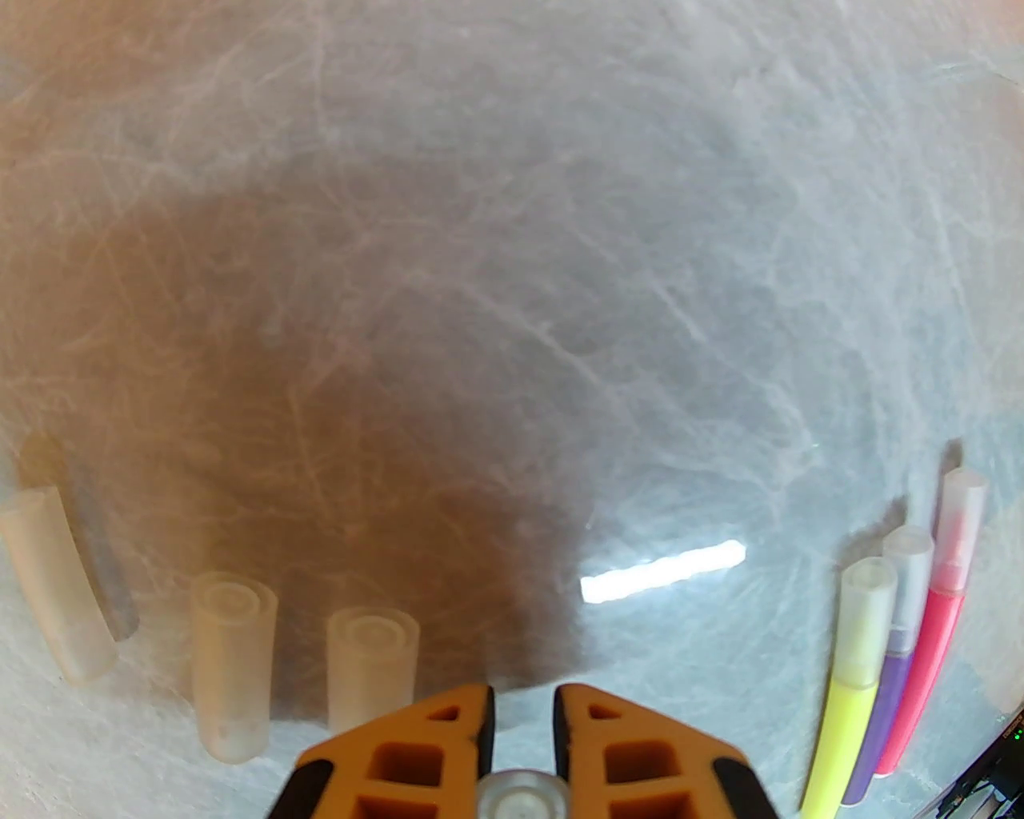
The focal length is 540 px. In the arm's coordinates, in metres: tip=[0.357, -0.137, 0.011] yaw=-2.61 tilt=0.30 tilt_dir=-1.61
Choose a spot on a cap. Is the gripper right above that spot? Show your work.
Cap: pixel (371, 644)
Where the gripper would land: (481, 678)
Offset right in the picture ~ -0.018 m
Offset up in the picture ~ 0.012 m
Picture right, in the arm's axes = (cos(yaw), sin(yaw)) = (cos(-2.61), sin(-2.61)) = (-0.862, -0.507)
Picture up, in the arm's axes = (-sin(yaw), cos(yaw)) = (0.507, -0.862)
Move = offset right * picture right + offset up * picture up = -0.018 * (-0.862, -0.507) + 0.012 * (0.507, -0.862) = (0.022, -0.001) m
Goal = tip + move = (0.357, -0.137) + (0.022, -0.001) = (0.379, -0.138) m
Length of the move = sqrt(0.022**2 + (-0.001)**2) = 0.022 m
Lined up (within 0.02 m)? 0.022 >= 0.02, so no
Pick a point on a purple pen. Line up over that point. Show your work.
Purple pen: pixel (908, 547)
Where the gripper would land: (481, 678)
Offset right in the picture ~ 0.108 m
Offset up in the picture ~ 0.014 m
Picture right, in the arm's axes = (cos(yaw), sin(yaw)) = (cos(-2.61), sin(-2.61)) = (-0.862, -0.507)
Picture up, in the arm's axes = (-sin(yaw), cos(yaw)) = (0.507, -0.862)
Move = offset right * picture right + offset up * picture up = 0.108 * (-0.862, -0.507) + 0.014 * (0.507, -0.862) = (-0.086, -0.067) m
Goal = tip + move = (0.357, -0.137) + (-0.086, -0.067) = (0.271, -0.204) m
Length of the move = sqrt((-0.086)**2 + (-0.067)**2) = 0.109 m
Lined up to begin with (within 0.02 m)? 0.109 >= 0.02, so no
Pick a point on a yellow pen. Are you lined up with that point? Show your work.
Yellow pen: pixel (869, 581)
Where the gripper would land: (481, 678)
Offset right in the picture ~ 0.095 m
Offset up in the picture ~ 0.007 m
Picture right, in the arm's axes = (cos(yaw), sin(yaw)) = (cos(-2.61), sin(-2.61)) = (-0.862, -0.507)
Picture up, in the arm's axes = (-sin(yaw), cos(yaw)) = (0.507, -0.862)
Move = offset right * picture right + offset up * picture up = 0.095 * (-0.862, -0.507) + 0.007 * (0.507, -0.862) = (-0.078, -0.054) m
Goal = tip + move = (0.357, -0.137) + (-0.078, -0.054) = (0.279, -0.191) m
Length of the move = sqrt((-0.078)**2 + (-0.054)**2) = 0.095 m
Lined up (within 0.02 m)? 0.095 >= 0.02, so no
